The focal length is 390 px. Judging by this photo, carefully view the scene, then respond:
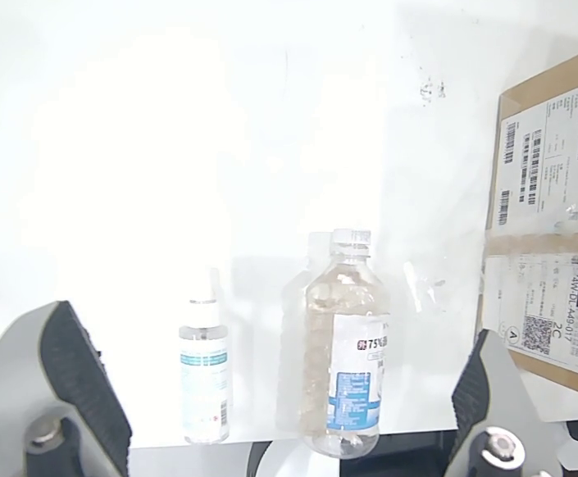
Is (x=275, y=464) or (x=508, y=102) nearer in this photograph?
(x=508, y=102)

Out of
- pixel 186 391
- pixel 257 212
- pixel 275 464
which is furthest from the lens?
pixel 275 464

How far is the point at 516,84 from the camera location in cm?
37.6

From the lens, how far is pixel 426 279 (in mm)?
362

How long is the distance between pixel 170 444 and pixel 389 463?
62.5 cm

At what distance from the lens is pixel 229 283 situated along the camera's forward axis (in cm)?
32.9

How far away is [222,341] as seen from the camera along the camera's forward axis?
0.298 metres

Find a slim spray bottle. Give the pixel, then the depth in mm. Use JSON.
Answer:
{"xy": [206, 370], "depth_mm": 289}

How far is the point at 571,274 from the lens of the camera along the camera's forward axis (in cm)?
27.6

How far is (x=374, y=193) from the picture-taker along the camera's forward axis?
352 millimetres

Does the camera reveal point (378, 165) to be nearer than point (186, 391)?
No

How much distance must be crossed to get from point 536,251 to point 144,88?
330 mm

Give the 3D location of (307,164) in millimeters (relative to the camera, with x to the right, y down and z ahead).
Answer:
(16, -60, 341)

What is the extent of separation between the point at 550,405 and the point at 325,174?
341mm

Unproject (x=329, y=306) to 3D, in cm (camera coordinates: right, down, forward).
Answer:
(3.1, 5.1, 29.8)

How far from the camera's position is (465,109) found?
1.205 feet

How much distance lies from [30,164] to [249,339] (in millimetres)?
218

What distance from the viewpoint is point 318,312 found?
1.002 ft

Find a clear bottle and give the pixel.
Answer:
[346, 361]

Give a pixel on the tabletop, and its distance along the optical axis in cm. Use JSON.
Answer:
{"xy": [141, 124], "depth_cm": 31.7}
